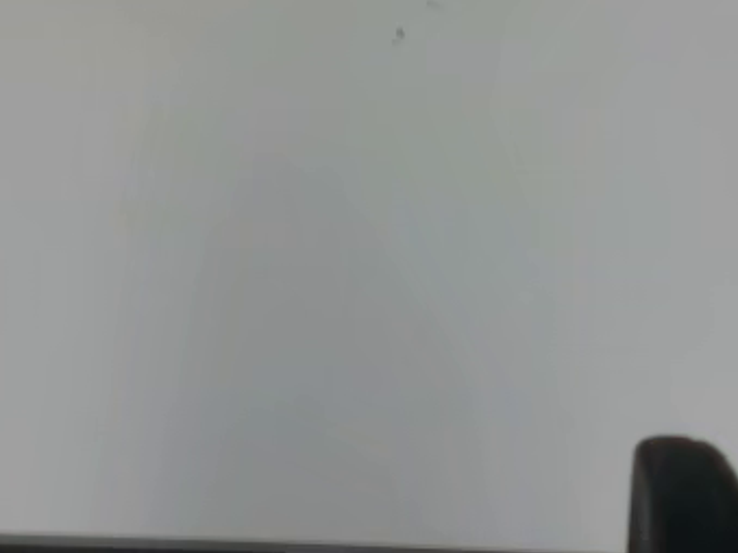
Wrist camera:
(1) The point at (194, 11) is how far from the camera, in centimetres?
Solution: Approximately 57 centimetres
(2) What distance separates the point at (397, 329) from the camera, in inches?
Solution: Approximately 20 inches
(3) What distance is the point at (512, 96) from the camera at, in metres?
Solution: Approximately 0.54 metres
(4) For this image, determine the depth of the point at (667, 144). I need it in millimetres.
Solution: Approximately 528 millimetres
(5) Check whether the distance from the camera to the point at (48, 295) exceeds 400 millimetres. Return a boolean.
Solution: True
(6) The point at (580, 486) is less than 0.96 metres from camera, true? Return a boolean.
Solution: True
